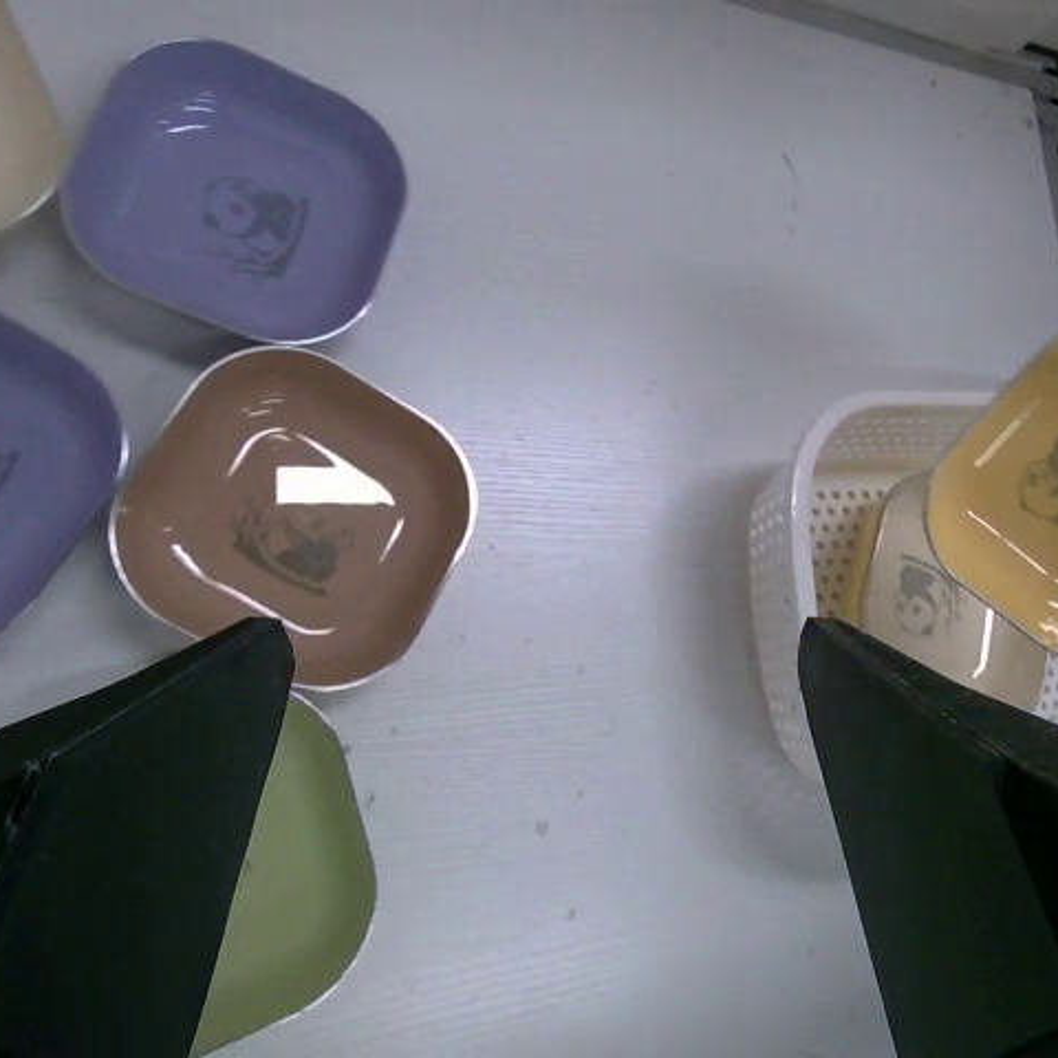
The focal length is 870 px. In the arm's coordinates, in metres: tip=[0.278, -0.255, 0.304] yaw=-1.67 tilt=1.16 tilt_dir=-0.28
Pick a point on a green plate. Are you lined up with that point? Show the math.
Green plate: at (316, 882)
Spot straight below the gripper: (333, 709)
Gap right in the image ≈ -0.004 m
Gap up in the image ≈ -0.079 m
Image right, in the arm's axes = (cos(yaw), sin(yaw)) = (cos(-1.67), sin(-1.67)) = (-0.099, -0.995)
Image up, in the arm's axes = (-sin(yaw), cos(yaw)) = (0.995, -0.099)
Move = gap right × image right + gap up × image up = -0.004 × (-0.099, -0.995) + (-0.079) × (0.995, -0.099) = (-0.078, 0.012) m
Goal = tip + move = (0.278, -0.255) + (-0.078, 0.012) = (0.200, -0.243) m
Length of the move = √((-0.078)² + 0.012²) = 0.079 m
Lined up (within 0.02 m)? 0.079 ≥ 0.02, so no
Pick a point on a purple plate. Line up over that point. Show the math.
Purple plate: at (239, 192)
Spot straight below the gripper: (333, 709)
Gap right in the image ≈ -0.064 m
Gap up in the image ≈ 0.259 m
Image right, in the arm's axes = (cos(yaw), sin(yaw)) = (cos(-1.67), sin(-1.67)) = (-0.099, -0.995)
Image up, in the arm's axes = (-sin(yaw), cos(yaw)) = (0.995, -0.099)
Move = gap right × image right + gap up × image up = -0.064 × (-0.099, -0.995) + 0.259 × (0.995, -0.099) = (0.264, 0.038) m
Goal = tip + move = (0.278, -0.255) + (0.264, 0.038) = (0.542, -0.217) m
Length of the move = √(0.264² + 0.038²) = 0.267 m
Lined up before moving (within 0.02 m)? 0.267 ≥ 0.02, so no
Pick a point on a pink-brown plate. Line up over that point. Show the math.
Pink-brown plate: at (294, 512)
Spot straight below the gripper: (333, 709)
Gap right in the image ≈ -0.024 m
Gap up in the image ≈ 0.094 m
Image right, in the arm's axes = (cos(yaw), sin(yaw)) = (cos(-1.67), sin(-1.67)) = (-0.099, -0.995)
Image up, in the arm's axes = (-sin(yaw), cos(yaw)) = (0.995, -0.099)
Move = gap right × image right + gap up × image up = -0.024 × (-0.099, -0.995) + 0.094 × (0.995, -0.099) = (0.096, 0.015) m
Goal = tip + move = (0.278, -0.255) + (0.096, 0.015) = (0.374, -0.240) m
Length of the move = √(0.096² + 0.015²) = 0.097 m
Lined up before moving (within 0.02 m)? 0.097 ≥ 0.02, so no
